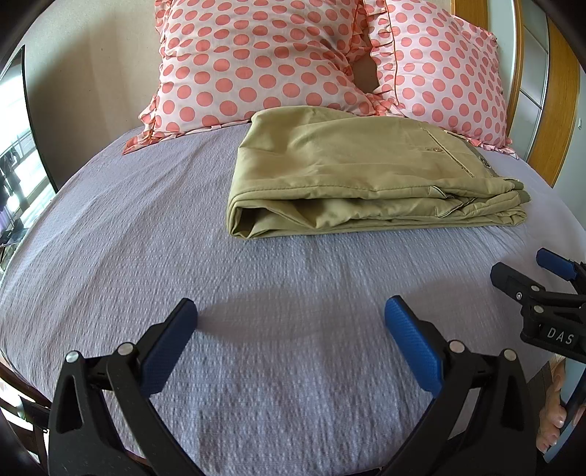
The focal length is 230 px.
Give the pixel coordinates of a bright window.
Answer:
(14,153)

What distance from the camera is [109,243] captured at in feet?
0.487

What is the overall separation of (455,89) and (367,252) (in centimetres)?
44.9

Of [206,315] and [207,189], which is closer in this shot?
[206,315]

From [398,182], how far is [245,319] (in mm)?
132

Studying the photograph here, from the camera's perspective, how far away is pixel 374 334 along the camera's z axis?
0.104 metres

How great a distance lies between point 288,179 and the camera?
0.139 m

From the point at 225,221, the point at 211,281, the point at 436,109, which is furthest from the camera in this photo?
the point at 436,109

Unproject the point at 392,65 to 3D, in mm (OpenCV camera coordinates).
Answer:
(221, -382, 347)

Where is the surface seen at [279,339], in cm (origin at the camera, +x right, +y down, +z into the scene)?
(-0.6, 5.0, 10.4)

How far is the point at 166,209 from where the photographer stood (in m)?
0.178

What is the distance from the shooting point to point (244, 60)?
290 mm

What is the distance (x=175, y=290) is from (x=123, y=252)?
0.068 meters

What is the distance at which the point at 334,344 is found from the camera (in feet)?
0.333

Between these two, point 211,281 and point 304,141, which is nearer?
point 211,281

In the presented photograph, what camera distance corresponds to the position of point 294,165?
0.187 m

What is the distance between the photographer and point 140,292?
0.119m

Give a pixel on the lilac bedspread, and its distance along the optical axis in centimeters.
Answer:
(145, 256), 14.0 centimeters

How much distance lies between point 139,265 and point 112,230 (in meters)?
0.068
